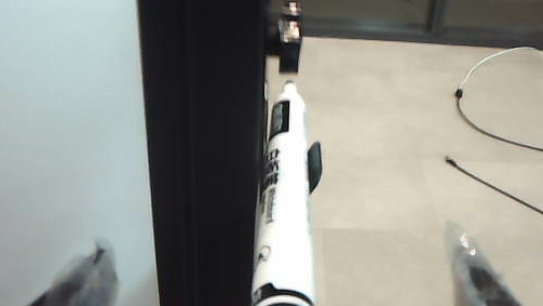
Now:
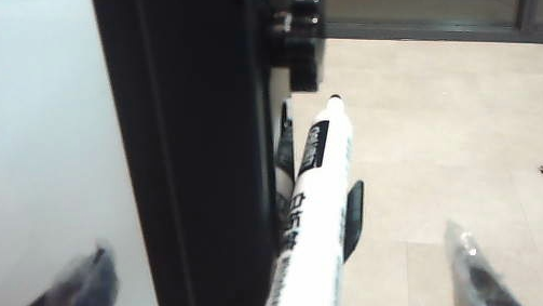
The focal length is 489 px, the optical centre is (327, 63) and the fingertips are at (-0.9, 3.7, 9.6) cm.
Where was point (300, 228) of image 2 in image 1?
[279, 171]
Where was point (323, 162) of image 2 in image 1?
[289, 128]
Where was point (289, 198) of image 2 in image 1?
[266, 153]
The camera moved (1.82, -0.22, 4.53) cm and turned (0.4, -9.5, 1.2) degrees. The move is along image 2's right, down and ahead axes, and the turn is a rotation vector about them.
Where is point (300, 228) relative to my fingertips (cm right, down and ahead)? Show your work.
In image 1: (279, 171)
Lens distortion: small
With the camera's turn undone = (279, 171) rotated by (-0.4, 9.5, -1.2) degrees = (363, 174)
Shift in x = 363 − 300 = 63 px
Pixels from centre = 363 − 327 = 36 px
Depth = (focal length × move right − pixels from centre × move ahead) ÷ shift = (489 × 1.82 − 36 × 4.53) ÷ 63 = (889.98 − 163.08) ÷ 63 = 726.9 ÷ 63 = 11.5 cm
Right of the camera = (x − centre x) × depth ÷ focal length = (300 − 327) × 11.5 ÷ 489 = -0.6 cm
Down from the camera = (y − centre y) × depth ÷ focal length = (228 − 63) × 11.5 ÷ 489 = 3.9 cm
From the fingertips = (right, down, depth) − fingertips = (-0.6, 3.9, 11.5) − (-0.9, 3.7, 9.6) = (0.3, 0.2, 1.9) cm
Between the fingers? no
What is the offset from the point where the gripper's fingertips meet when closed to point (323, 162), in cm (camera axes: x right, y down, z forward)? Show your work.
In image 1: (289, 128)
Lens distortion: small
With the camera's turn undone = (289, 128) rotated by (-0.4, 9.5, -1.2) degrees = (372, 131)
Shift in x = 372 − 323 = 49 px
Pixels from centre = 372 − 327 = 45 px
Depth = (focal length × move right − pixels from centre × move ahead) ÷ shift = (489 × 1.82 − 45 × 4.53) ÷ 49 = (889.98 − 203.85) ÷ 49 = 686.13 ÷ 49 = 14.0 cm
Right of the camera = (x − centre x) × depth ÷ focal length = (323 − 327) × 14.0 ÷ 489 = -0.1 cm
Down from the camera = (y − centre y) × depth ÷ focal length = (162 − 63) × 14.0 ÷ 489 = 2.8 cm
From the fingertips = (right, down, depth) − fingertips = (-0.1, 2.8, 14.0) − (-0.9, 3.7, 9.6) = (0.8, -0.9, 4.4) cm
Between the fingers? no
